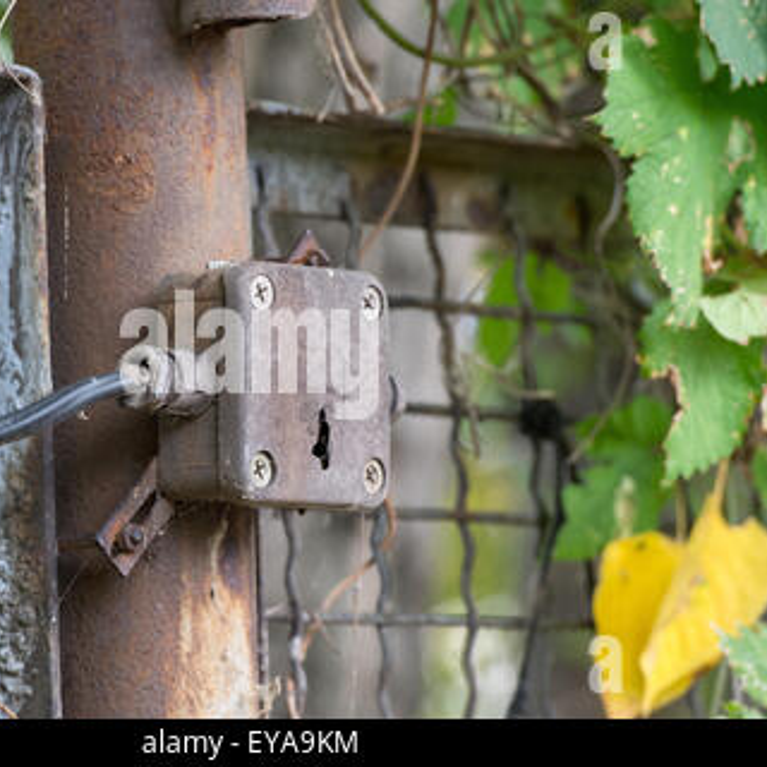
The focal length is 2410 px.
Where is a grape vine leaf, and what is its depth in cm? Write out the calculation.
Location: (672, 154)
Endpoints: (655, 20), (691, 324)
Size in the image = √((691 − 655)² + (324 − 20)²) = 306 px
Real size ≈ 11.1 cm
Distance = focal length × real size ÷ size in the image = 2410 × 11.1 ÷ 306 = 87.4 cm
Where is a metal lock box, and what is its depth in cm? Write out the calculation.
Location: (284, 389)
Endpoints: (264, 504), (303, 267)
Size in the image = √((303 − 264)² + (504 − 267)²) = 240 px
Real size ≈ 7.2 cm
Distance = focal length × real size ÷ size in the image = 2410 × 7.2 ÷ 240 = 72.3 cm
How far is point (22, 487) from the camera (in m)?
0.736
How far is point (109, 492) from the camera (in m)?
0.739
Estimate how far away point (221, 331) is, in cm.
71.9
